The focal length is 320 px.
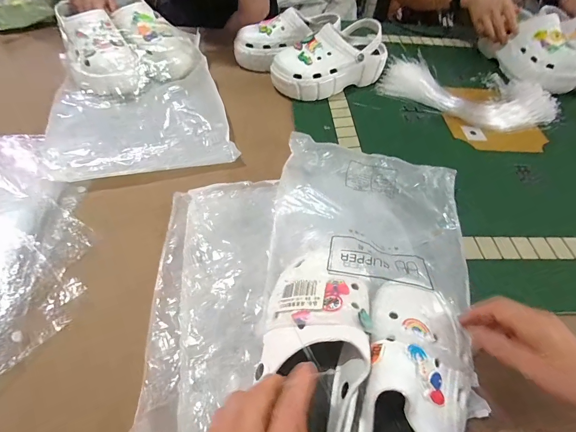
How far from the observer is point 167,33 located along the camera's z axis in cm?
64.7

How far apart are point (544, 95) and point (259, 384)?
85.2cm

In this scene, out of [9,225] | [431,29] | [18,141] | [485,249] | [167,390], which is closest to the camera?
[167,390]

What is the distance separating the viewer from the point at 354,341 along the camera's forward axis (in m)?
0.295

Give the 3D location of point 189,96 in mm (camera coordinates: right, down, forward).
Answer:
(-180, -219, 583)

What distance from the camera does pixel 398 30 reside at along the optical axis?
1.036 m

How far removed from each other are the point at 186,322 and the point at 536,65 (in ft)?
3.147

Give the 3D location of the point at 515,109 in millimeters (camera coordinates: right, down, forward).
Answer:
(503, -235, 705)

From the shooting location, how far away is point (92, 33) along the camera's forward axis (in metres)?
0.619

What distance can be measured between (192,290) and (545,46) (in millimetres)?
944

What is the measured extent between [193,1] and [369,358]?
0.993 m

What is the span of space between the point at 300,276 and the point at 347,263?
2.21 inches

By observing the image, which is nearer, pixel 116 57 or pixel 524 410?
pixel 524 410

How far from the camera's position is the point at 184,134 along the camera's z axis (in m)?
0.553

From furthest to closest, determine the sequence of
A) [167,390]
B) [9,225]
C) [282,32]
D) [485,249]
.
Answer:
[282,32] > [485,249] > [9,225] > [167,390]

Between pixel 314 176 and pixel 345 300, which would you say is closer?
pixel 345 300

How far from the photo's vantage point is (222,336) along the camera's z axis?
1.262 feet

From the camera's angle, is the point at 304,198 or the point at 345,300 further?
the point at 304,198

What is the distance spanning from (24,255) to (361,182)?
0.475m

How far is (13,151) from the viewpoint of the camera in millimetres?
516

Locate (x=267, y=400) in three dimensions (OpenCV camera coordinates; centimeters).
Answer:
(-1.4, 12.7, 22.1)

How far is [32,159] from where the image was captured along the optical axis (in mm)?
503

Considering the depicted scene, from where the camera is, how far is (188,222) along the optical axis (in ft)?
1.493
